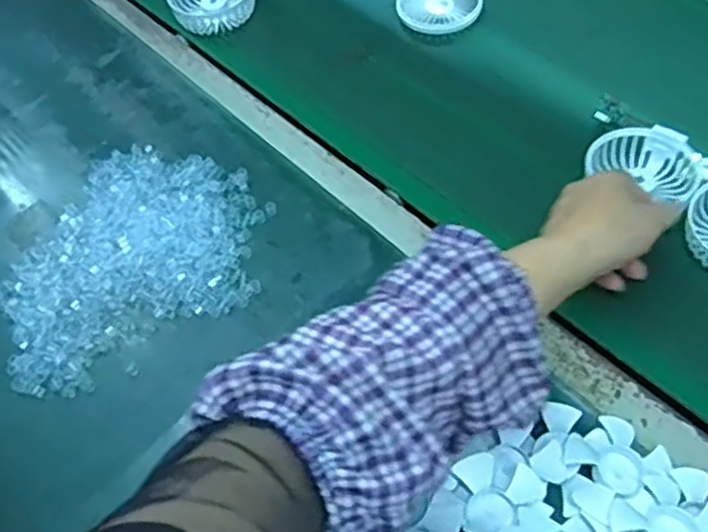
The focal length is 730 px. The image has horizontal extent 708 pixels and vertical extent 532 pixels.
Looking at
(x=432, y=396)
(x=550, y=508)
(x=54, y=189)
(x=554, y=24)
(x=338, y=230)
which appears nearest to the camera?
(x=432, y=396)

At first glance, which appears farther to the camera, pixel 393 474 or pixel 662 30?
pixel 662 30

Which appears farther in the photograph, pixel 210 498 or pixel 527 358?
pixel 527 358

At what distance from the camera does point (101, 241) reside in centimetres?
62.6

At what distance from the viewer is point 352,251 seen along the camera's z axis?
0.593 metres

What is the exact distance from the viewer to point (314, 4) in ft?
2.611

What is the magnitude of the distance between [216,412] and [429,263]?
13.8 centimetres

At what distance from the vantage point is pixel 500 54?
0.768 meters

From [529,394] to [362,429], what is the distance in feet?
0.405

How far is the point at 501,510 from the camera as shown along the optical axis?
445mm

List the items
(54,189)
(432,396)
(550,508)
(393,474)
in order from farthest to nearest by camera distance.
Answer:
1. (54,189)
2. (550,508)
3. (432,396)
4. (393,474)

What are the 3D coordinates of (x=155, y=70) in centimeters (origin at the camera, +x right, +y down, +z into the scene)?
(-20.3, -20.2, 76.3)

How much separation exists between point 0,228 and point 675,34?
67.5 cm

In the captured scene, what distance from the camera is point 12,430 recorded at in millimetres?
555

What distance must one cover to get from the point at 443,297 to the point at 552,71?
46.7 centimetres

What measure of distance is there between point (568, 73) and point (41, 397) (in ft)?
1.905

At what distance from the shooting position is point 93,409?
56.0 cm

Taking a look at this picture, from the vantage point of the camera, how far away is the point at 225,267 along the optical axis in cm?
59.6

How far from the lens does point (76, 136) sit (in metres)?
0.732

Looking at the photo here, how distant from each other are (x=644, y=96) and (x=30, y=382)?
0.619m

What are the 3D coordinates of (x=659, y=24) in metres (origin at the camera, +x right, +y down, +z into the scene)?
(0.316, -0.250, 0.723)

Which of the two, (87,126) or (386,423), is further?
(87,126)

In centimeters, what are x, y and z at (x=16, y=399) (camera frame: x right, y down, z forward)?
(-24.9, 9.9, 56.3)
